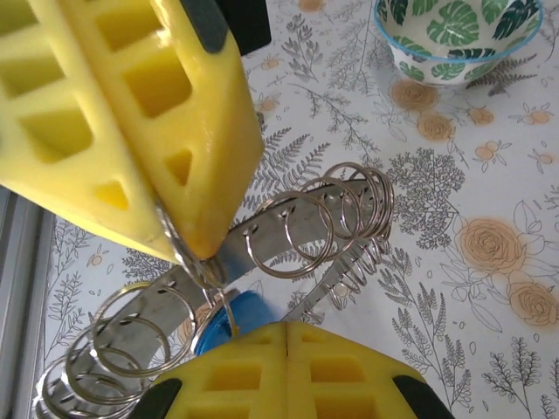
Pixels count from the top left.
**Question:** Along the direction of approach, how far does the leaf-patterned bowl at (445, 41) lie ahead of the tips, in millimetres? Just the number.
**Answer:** 276

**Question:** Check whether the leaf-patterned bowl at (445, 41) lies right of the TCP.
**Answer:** Yes

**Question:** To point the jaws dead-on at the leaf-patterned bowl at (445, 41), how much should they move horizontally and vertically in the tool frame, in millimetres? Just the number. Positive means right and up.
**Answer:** 152, 80

